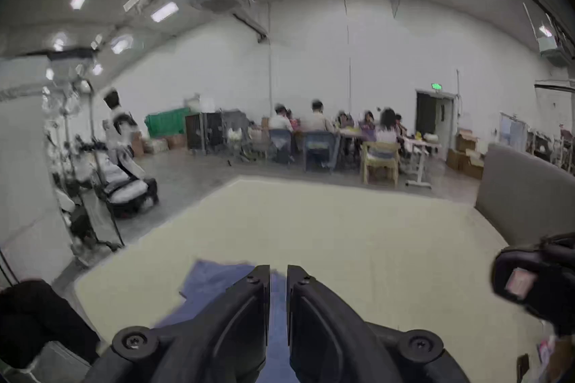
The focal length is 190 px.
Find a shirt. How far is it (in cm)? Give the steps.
Location: (311, 122)
Endpoints: (300, 121), (331, 122)
Apparent size = √((331 − 300)² + (122 − 121)²) = 31 px
Actual size ≈ 53.1 cm
Distance from the camera = focal length × actual size / apparent size = 190 × 53.1 / 31 = 325.5 cm
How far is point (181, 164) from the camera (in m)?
4.456
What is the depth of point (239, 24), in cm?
543.6
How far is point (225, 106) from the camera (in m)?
6.779
